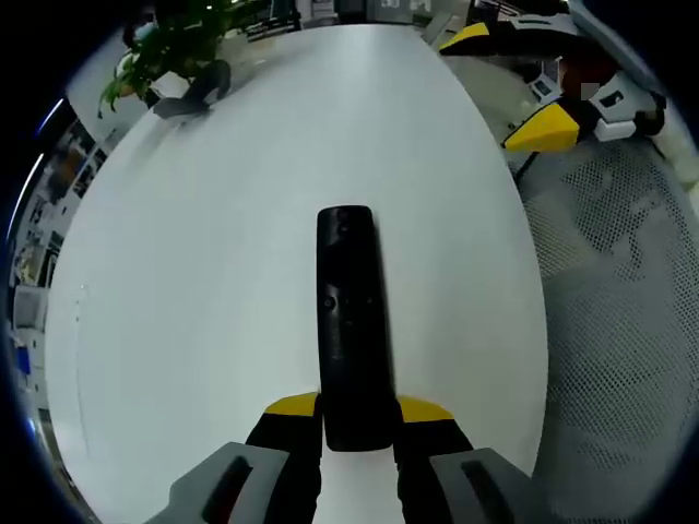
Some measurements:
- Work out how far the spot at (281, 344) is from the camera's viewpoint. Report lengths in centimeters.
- 13.4cm
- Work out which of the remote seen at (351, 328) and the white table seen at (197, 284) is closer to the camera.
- the remote
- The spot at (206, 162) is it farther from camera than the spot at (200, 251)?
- yes
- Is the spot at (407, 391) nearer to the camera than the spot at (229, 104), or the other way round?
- the spot at (407, 391)
